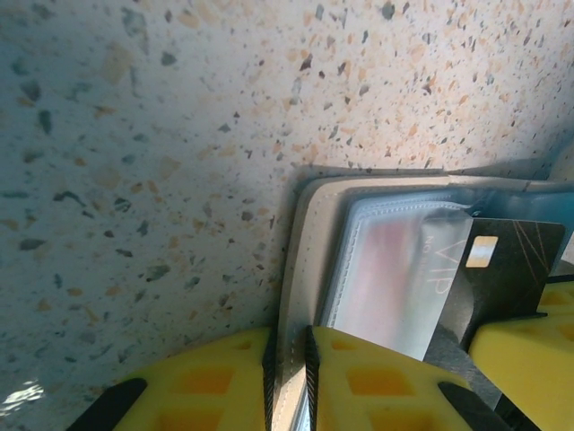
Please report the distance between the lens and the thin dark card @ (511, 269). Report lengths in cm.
About 11.6 cm from the camera.
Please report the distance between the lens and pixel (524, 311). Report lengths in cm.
About 12.5 cm from the camera.
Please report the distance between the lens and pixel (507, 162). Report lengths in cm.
About 13.1 cm from the camera.
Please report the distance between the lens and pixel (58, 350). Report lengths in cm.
About 6.1 cm from the camera.
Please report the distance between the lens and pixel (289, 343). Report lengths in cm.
About 8.9 cm from the camera.
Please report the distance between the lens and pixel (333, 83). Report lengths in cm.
About 7.1 cm from the camera.
